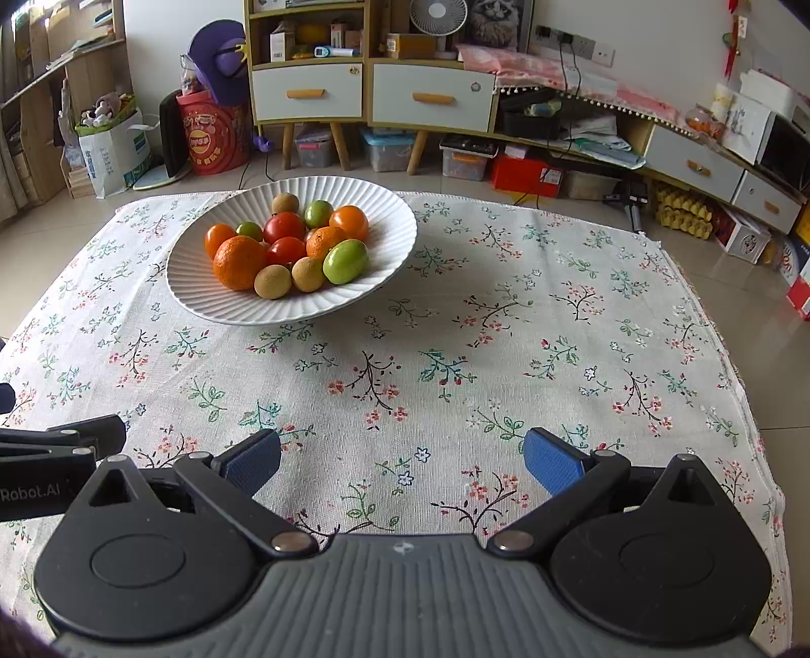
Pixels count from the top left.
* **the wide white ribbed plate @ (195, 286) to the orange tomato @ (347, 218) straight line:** 0.131 m
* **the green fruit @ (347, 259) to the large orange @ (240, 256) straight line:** 0.078 m
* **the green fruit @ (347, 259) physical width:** 0.035 m
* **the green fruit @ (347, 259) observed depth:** 0.248 m
